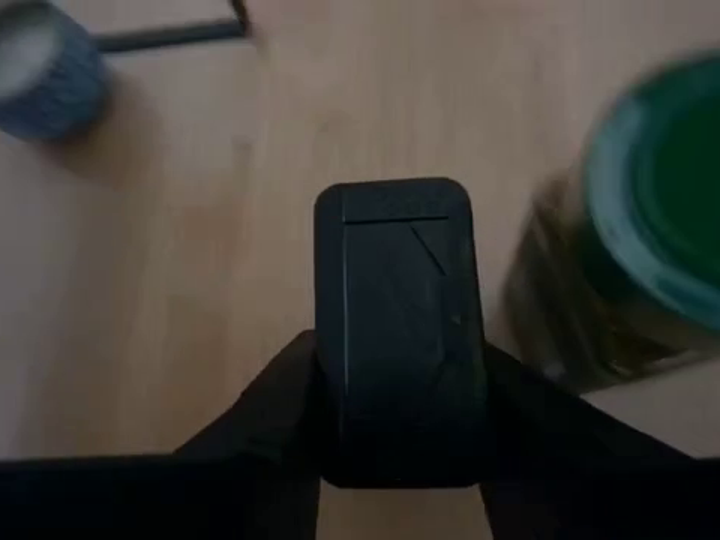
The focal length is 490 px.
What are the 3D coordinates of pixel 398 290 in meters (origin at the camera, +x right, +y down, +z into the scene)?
(0.006, 0.003, 0.081)

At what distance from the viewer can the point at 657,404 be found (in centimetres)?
15.0

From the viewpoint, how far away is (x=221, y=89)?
22.1 cm

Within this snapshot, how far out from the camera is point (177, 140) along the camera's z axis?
0.218 m

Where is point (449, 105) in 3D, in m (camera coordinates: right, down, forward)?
(0.036, -0.066, 0.195)

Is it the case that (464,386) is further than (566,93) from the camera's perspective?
No

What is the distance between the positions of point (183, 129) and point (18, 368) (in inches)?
4.87

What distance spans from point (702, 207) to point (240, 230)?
16.3 cm

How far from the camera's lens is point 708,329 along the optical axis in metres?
0.061

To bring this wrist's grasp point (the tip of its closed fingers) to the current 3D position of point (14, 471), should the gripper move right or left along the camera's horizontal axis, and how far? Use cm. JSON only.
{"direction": "left", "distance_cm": 3.4}

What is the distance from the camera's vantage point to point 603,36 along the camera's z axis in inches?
7.50

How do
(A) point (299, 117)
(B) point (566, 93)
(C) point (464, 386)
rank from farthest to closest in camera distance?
1. (A) point (299, 117)
2. (B) point (566, 93)
3. (C) point (464, 386)

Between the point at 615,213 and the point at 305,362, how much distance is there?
0.055 m

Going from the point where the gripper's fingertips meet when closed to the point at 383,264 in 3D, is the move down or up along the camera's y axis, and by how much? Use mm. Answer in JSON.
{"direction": "up", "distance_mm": 21}

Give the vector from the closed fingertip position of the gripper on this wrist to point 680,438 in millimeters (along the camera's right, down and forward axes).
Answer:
(88, 31, 37)

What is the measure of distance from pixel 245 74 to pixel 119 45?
0.076 metres

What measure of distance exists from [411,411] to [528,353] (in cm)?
8.2

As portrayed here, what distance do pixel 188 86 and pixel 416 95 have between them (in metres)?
0.107

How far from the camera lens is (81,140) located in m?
0.230

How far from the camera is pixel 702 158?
0.215 ft

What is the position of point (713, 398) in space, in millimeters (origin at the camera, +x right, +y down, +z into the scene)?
(108, 39, 148)

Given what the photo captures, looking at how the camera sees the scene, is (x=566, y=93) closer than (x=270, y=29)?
Yes

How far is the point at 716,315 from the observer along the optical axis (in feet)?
0.199

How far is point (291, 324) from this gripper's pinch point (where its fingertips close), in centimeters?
8.0

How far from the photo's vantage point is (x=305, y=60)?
21.6 centimetres

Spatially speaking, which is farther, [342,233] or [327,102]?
[327,102]

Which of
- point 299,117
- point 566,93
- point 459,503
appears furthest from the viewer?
point 299,117
